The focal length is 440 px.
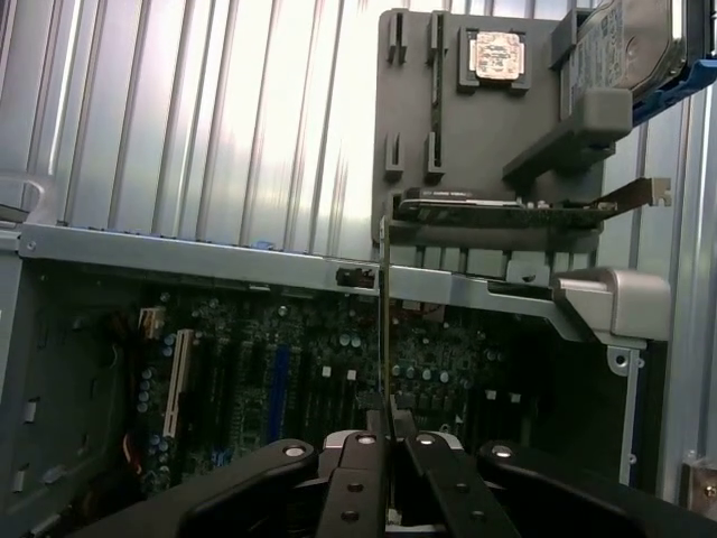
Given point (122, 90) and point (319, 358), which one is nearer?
point (319, 358)

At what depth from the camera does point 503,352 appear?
374 mm

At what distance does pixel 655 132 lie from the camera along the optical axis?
418 millimetres

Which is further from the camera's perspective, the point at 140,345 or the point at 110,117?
the point at 110,117

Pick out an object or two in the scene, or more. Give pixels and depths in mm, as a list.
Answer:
- motherboard (281, 369): 368 mm

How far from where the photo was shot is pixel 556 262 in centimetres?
40.4

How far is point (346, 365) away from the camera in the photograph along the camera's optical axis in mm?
370

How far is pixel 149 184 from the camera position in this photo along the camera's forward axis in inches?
15.54

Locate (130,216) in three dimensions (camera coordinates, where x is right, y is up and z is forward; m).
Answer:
(-0.203, 0.052, 0.392)

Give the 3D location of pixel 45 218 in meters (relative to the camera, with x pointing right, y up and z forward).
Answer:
(-0.182, 0.033, 0.254)

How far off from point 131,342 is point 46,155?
21.1 centimetres

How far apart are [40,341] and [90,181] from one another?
0.648 feet

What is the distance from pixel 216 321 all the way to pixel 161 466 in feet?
0.420

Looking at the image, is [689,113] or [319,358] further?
[689,113]

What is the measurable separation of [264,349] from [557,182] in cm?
30.0

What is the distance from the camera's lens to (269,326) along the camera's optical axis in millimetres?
373

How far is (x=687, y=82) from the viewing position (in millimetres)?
258

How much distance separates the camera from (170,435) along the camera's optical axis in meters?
0.350
